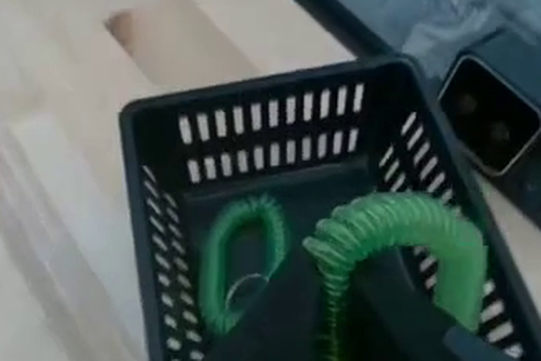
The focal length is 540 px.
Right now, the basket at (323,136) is 121 mm from the gripper tips.
